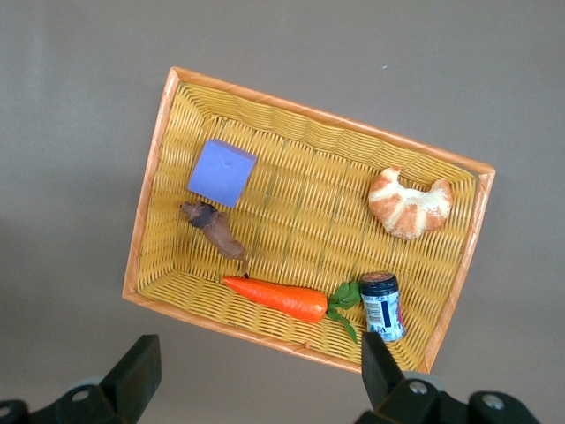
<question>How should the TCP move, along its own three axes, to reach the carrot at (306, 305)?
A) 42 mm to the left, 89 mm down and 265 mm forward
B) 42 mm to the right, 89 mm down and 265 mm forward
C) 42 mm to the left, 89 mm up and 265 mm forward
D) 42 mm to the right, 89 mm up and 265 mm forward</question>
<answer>B) 42 mm to the right, 89 mm down and 265 mm forward</answer>
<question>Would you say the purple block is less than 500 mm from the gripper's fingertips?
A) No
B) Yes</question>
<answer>B) Yes</answer>
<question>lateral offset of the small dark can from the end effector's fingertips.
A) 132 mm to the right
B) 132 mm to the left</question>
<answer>A) 132 mm to the right</answer>
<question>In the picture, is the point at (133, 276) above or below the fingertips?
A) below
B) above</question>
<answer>B) above</answer>
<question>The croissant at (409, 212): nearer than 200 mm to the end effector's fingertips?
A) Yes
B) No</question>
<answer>B) No</answer>
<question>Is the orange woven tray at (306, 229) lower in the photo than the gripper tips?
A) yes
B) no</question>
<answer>B) no</answer>
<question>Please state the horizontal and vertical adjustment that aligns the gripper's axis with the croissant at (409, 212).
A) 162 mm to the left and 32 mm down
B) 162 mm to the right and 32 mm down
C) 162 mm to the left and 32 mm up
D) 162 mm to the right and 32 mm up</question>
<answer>D) 162 mm to the right and 32 mm up</answer>
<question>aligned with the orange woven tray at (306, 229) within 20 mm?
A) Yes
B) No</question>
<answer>B) No</answer>
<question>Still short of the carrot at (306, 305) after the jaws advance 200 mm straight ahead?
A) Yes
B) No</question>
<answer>A) Yes</answer>
